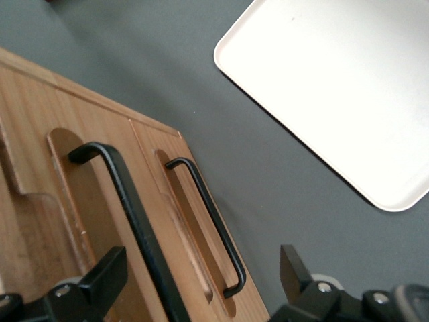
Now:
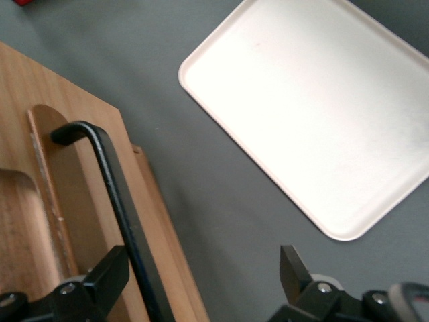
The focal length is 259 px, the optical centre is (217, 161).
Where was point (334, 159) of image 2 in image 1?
[380, 130]
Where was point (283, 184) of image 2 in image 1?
[328, 158]
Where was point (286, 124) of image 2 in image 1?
[328, 98]
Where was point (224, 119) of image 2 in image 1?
[262, 97]
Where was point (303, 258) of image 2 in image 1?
[352, 231]
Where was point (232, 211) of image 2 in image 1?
[276, 189]
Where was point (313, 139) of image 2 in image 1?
[357, 112]
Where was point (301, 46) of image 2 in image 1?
[339, 17]
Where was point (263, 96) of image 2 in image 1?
[302, 72]
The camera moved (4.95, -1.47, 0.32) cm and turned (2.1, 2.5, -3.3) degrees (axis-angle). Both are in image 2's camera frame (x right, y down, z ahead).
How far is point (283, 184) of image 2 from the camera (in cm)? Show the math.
In image 1: (328, 158)
Lens distortion: small
With the camera's turn undone = (328, 158) rotated by (-2.1, -2.5, 3.3) degrees = (315, 173)
Shift in x = 315 - 283 = 32 px
Pixels from centre = 315 - 217 = 98 px
Depth = (focal length * move right - pixels from centre * move ahead) / shift = (259 * 4.95 - 98 * 0.32) / 32 = (1282.05 - 31.36) / 32 = 1250.69 / 32 = 39.1 cm
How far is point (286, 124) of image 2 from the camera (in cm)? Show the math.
In image 1: (328, 98)
Lens distortion: small
With the camera's turn undone = (328, 98) rotated by (-2.1, -2.5, 3.3) degrees = (317, 115)
Shift in x = 317 - 286 = 31 px
Pixels from centre = 317 - 217 = 100 px
Depth = (focal length * move right - pixels from centre * move ahead) / shift = (259 * 4.95 - 100 * 0.32) / 31 = (1282.05 - 32) / 31 = 1250.05 / 31 = 40.3 cm
